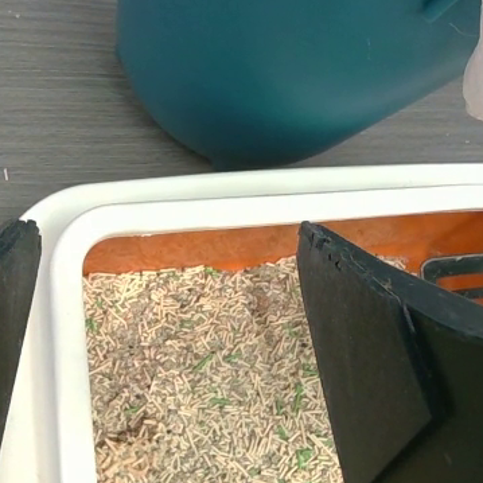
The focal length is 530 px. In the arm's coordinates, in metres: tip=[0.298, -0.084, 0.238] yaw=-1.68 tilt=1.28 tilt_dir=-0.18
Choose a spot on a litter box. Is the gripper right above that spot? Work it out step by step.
Litter box: at (202, 213)
Going straight down, the gripper lands at: (87, 317)
Error right in the picture ≈ 0.029 m
Error up in the picture ≈ 0.026 m
Picture right, in the arm's axes = (cos(yaw), sin(yaw)) = (cos(-1.68), sin(-1.68)) = (-0.109, -0.994)
Picture up, in the arm's axes = (-sin(yaw), cos(yaw)) = (0.994, -0.109)
Move = error right × picture right + error up × picture up = 0.029 × (-0.109, -0.994) + 0.026 × (0.994, -0.109) = (0.023, -0.032) m
Target = tip + move = (0.298, -0.084) + (0.023, -0.032) = (0.321, -0.116) m
Length of the move = √(0.023² + (-0.032)²) = 0.039 m
Lined up (within 0.02 m)? 0.039 ≥ 0.02, so no
